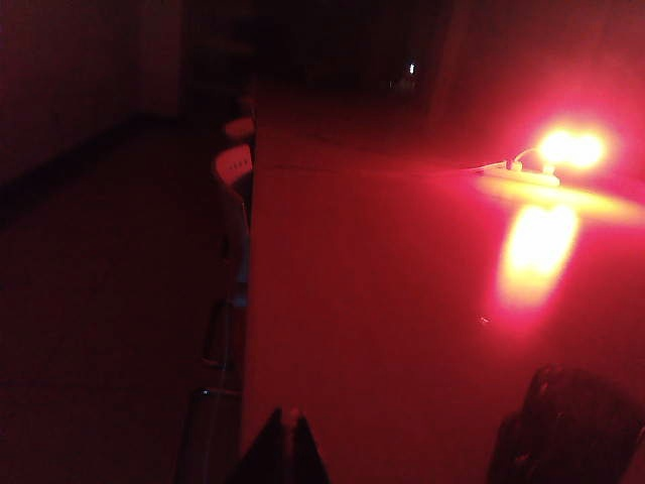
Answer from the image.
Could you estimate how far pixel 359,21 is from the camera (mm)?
From the lens, pixel 359,21 is about 2664 millimetres away.
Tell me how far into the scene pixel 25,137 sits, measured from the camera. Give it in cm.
Looking through the camera, pixel 25,137 is about 313.8 centimetres away.
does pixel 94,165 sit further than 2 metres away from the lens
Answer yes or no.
yes
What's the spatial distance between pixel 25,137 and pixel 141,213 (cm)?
From pixel 25,137 to pixel 141,213 it is 94.6 centimetres.
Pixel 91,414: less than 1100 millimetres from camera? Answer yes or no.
no
